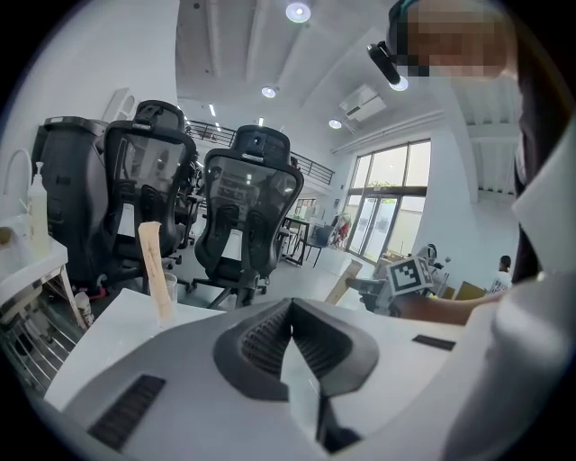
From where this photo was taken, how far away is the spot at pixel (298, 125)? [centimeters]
I'd estimate 504.5 cm.
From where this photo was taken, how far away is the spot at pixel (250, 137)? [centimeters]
I'd estimate 53.7 cm.
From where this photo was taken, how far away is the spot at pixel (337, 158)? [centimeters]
I'd estimate 599.6 cm.
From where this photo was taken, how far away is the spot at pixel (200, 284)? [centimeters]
I'd estimate 102.5 cm.
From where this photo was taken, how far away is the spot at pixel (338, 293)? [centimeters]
I'd estimate 34.9 cm.
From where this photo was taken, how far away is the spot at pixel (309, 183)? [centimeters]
I'd estimate 621.1 cm.
